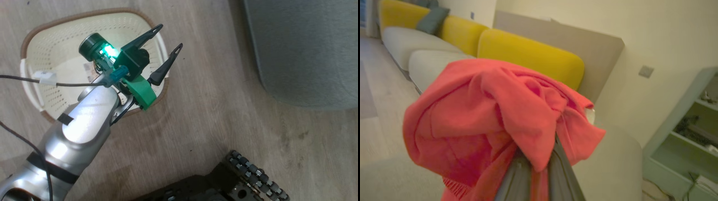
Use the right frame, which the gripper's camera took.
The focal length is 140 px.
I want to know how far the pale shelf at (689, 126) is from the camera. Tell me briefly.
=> Somewhere near 93.7 cm.
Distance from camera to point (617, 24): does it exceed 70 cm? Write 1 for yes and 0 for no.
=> 1
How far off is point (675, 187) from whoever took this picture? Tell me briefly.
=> 98.0 cm or so.
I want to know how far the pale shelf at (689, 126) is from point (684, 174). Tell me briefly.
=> The distance is about 36.2 cm.
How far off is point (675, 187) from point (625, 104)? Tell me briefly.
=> Close to 70.2 cm.
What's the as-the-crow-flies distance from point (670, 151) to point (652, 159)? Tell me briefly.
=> Roughly 15.2 cm.
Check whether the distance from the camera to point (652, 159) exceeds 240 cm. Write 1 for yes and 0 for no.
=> 0
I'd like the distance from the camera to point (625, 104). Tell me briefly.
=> 112.9 cm, roughly.
